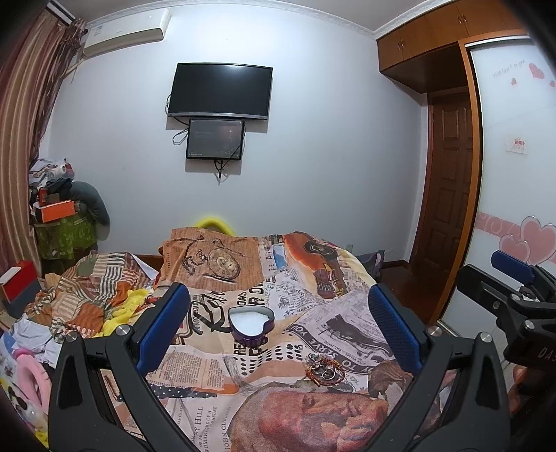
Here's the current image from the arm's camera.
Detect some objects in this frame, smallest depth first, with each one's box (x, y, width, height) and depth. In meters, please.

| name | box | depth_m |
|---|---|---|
| patterned blanket | [147, 228, 265, 224] | 0.242 |
| beaded bracelet | [305, 353, 40, 33] | 0.281 |
| heart-shaped box | [228, 306, 47, 42] | 0.402 |
| yellow cloth | [95, 289, 56, 48] | 0.518 |
| black wall-mounted television | [168, 63, 104, 56] | 1.225 |
| yellow ring | [194, 217, 41, 19] | 1.537 |
| brown wooden door | [410, 92, 63, 197] | 1.623 |

